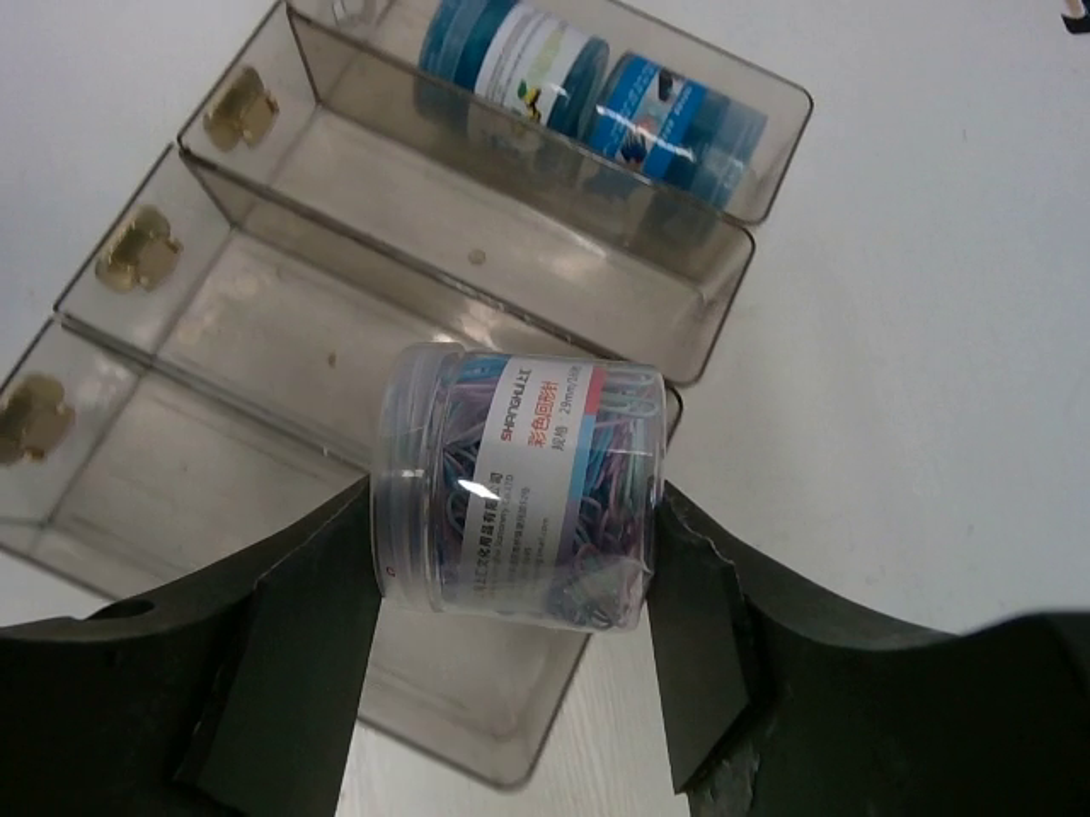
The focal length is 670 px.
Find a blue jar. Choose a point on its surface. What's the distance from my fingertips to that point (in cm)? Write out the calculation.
Where the fingertips would meet: pixel (517, 492), depth ≈ 14.9 cm
Blue jar: pixel (659, 123), depth ≈ 28.2 cm
Ahead = object depth - fingertip depth = 28.2 - 14.9 = 13.3 cm
Right of the fingertips ≈ 5.5 cm
Down from the fingertips ≈ -14.2 cm
Total distance = √(ahead² + right² + down²) = √(13.3² + 5.5² + (-14.2)²) = 20.2 cm
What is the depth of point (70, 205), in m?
0.317
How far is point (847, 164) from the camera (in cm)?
36.5
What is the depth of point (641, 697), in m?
0.291
